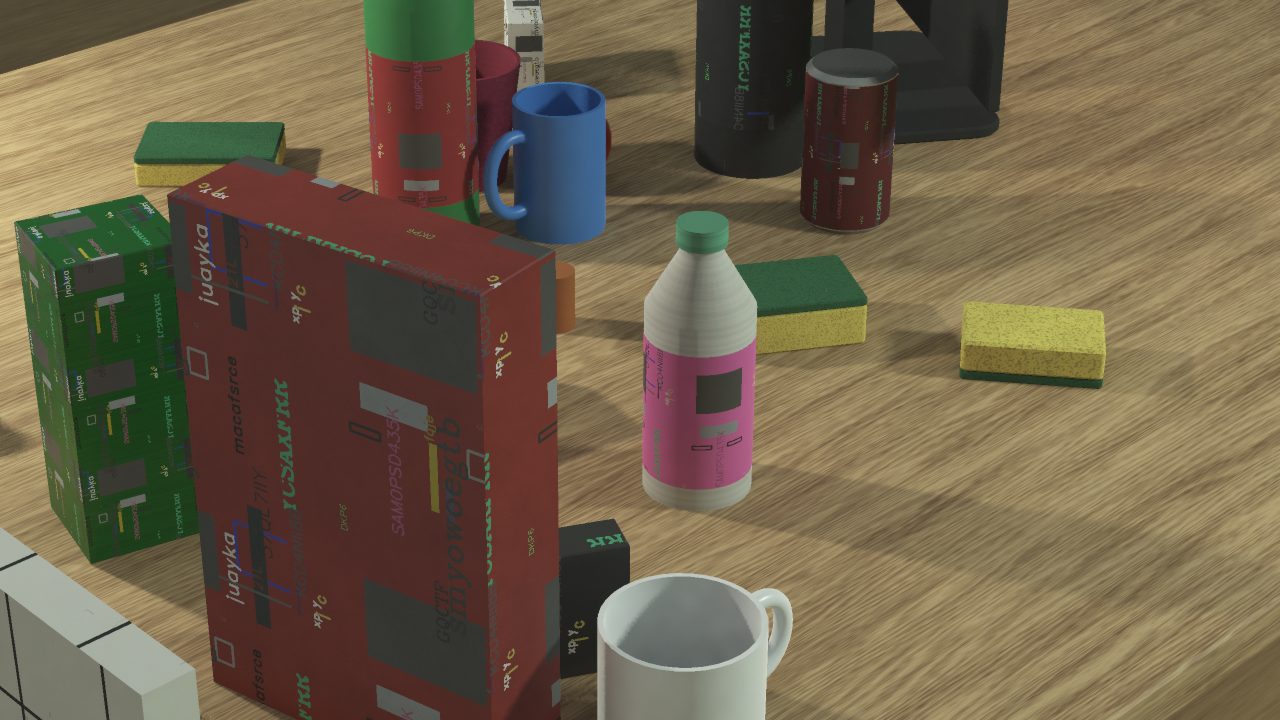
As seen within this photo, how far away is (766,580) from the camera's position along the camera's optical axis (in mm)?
1362

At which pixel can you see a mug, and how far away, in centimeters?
(553, 164), 171.0 centimeters

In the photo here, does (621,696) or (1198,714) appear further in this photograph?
(1198,714)

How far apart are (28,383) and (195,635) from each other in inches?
12.52

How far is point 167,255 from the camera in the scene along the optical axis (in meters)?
1.312

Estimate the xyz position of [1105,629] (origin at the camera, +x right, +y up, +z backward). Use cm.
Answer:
(25.5, -14.8, -132.2)

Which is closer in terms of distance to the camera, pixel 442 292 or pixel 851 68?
pixel 442 292

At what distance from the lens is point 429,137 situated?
5.493ft

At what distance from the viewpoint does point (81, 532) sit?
1.372m

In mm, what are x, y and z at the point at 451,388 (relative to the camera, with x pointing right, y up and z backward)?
(-84, -13, -1080)

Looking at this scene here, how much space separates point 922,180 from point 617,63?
0.333 metres

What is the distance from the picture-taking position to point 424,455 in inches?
43.63

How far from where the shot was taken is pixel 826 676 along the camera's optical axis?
4.207 ft

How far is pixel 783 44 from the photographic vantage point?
1.796 metres

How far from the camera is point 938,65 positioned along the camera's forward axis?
2.024 m

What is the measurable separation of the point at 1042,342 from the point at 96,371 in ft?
1.985

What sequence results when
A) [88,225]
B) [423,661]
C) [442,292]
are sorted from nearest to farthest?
[442,292], [423,661], [88,225]

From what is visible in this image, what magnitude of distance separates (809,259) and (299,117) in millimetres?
508
